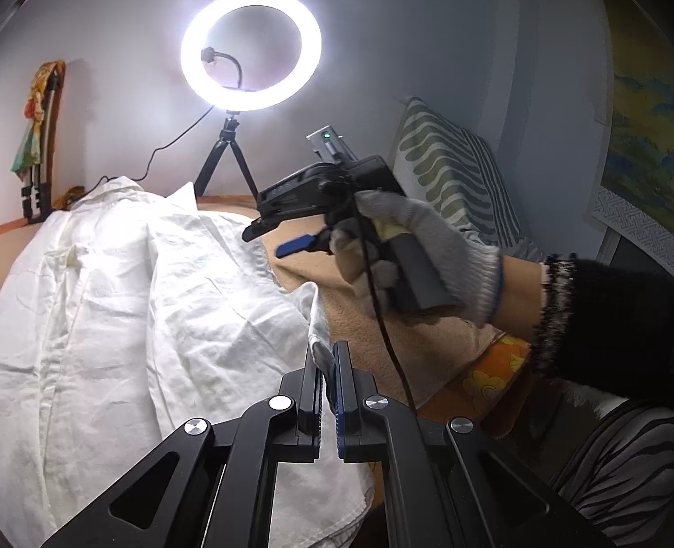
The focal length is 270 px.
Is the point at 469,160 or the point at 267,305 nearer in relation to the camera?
the point at 267,305

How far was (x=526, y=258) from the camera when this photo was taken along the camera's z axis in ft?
2.815

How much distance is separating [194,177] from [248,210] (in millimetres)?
173

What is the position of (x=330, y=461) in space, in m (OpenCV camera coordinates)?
(-0.003, 0.105, 0.127)

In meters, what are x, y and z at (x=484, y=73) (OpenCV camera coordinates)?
(0.676, -0.902, 0.845)

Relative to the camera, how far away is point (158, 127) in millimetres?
419

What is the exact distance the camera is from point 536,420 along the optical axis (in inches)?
21.50

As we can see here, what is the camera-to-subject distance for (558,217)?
97.0 centimetres

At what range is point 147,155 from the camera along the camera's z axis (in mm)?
436

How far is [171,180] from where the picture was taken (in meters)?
0.499

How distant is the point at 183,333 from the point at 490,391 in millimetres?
279

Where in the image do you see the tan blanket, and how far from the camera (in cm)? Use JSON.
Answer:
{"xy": [355, 331], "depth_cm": 25.9}

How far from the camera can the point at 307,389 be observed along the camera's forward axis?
0.091 m

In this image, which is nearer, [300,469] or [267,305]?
[300,469]

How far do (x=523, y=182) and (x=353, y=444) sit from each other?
4.848 feet

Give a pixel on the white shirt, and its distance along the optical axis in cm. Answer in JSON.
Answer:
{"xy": [133, 294], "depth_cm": 20.7}

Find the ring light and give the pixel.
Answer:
(250, 49)

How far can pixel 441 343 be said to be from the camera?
0.275 metres

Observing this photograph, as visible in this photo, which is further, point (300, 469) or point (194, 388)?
point (194, 388)

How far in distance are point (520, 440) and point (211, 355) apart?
786 millimetres
